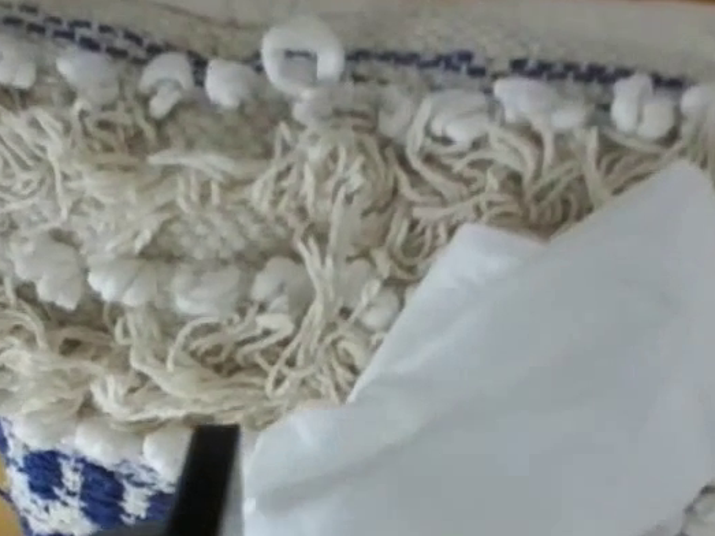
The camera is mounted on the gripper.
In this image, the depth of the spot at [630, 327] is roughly 210 mm.
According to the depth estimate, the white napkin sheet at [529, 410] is 210 mm from the camera.
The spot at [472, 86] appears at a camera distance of 230 mm.
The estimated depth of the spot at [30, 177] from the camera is 226 mm.
